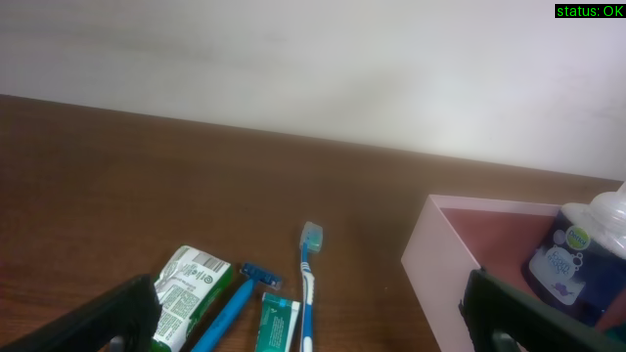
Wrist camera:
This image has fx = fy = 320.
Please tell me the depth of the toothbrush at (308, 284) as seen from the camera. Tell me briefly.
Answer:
0.300 m, roughly.
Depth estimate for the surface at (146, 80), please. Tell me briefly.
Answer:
It's 0.570 m away.
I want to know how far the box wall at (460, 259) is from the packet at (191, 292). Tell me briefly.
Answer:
Close to 0.215 m.
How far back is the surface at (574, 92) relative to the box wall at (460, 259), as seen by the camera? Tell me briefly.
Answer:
That's about 0.342 m.
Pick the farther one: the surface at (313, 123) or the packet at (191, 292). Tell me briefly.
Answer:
The more distant is the surface at (313, 123).
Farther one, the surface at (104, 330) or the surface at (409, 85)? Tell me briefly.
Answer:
The farther one is the surface at (409, 85).
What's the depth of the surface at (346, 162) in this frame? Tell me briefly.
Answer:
Approximately 0.562 m.
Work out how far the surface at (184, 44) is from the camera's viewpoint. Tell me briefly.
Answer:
0.541 m, roughly.
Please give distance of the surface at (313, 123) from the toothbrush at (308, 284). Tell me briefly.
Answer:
Best guess: 0.381 m.
